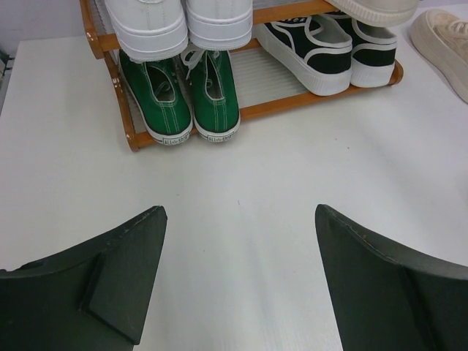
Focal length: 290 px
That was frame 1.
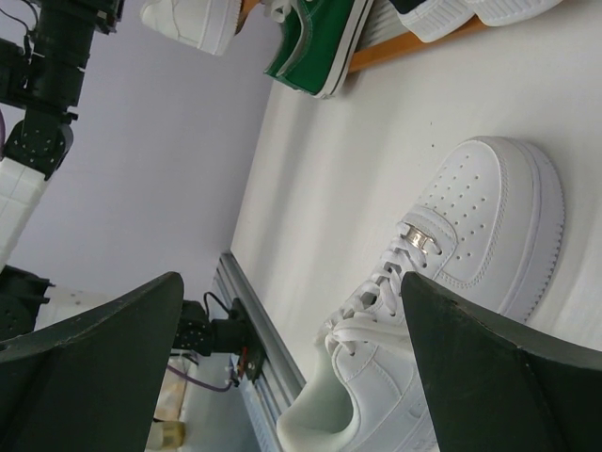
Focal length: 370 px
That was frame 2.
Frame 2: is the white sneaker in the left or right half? right
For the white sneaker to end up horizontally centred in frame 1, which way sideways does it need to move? right
